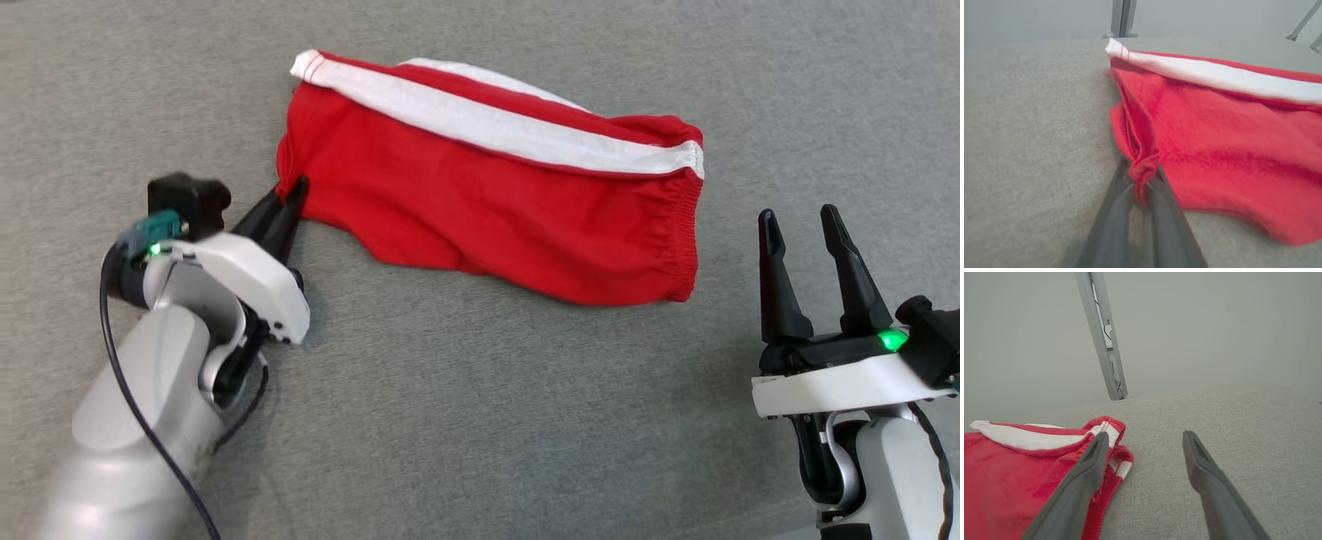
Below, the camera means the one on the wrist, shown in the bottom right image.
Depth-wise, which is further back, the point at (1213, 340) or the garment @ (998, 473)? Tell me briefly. The point at (1213, 340).
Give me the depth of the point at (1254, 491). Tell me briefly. Approximately 0.161 m.
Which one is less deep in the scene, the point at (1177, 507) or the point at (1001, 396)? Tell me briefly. Closer: the point at (1177, 507)
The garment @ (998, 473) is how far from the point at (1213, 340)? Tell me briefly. Approximately 0.656 m.
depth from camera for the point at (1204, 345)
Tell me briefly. Around 0.635 m.
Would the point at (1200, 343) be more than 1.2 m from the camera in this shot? no
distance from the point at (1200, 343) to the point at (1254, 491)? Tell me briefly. Somewhere around 0.559 m.
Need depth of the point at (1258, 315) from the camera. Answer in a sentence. It's 0.599 m away.
